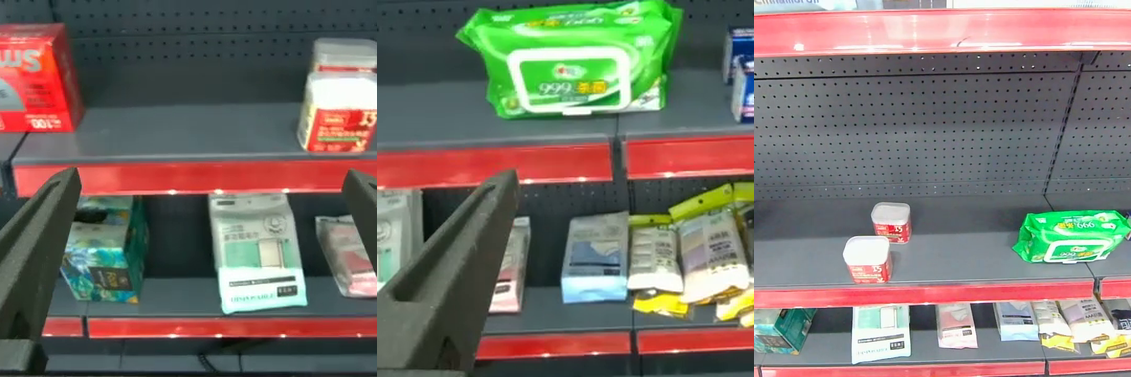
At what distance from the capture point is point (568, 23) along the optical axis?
1.334 feet

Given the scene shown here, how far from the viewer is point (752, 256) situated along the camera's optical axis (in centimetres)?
66.9

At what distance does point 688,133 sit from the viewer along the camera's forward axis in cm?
40.9

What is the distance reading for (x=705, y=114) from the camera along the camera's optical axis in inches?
16.80

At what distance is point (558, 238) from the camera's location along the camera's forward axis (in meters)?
0.889

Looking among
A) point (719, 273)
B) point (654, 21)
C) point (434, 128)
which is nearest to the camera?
point (654, 21)

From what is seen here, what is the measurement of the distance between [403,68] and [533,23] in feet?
0.908

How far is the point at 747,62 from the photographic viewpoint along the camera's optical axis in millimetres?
391

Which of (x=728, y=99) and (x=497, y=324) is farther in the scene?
(x=497, y=324)

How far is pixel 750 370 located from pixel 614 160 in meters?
0.786

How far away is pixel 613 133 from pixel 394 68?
0.357 metres

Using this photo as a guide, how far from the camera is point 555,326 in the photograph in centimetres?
74.6

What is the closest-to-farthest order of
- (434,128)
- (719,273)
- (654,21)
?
(654,21) → (434,128) → (719,273)

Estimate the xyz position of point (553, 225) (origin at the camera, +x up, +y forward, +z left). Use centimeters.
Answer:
(-8.1, 91.3, 2.3)

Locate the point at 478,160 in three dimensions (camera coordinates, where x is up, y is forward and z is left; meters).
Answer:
(0.029, 0.454, 0.089)

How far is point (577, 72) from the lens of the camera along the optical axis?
41.0 cm

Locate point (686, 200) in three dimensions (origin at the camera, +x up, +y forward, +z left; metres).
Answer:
(-0.025, 0.847, -0.257)

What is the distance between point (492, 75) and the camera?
43.5 cm

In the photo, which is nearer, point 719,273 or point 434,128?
point 434,128

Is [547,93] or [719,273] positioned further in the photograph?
[719,273]

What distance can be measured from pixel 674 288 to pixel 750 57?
0.455 meters

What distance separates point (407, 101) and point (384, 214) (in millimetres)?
381

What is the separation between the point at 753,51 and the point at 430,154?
14.64 inches
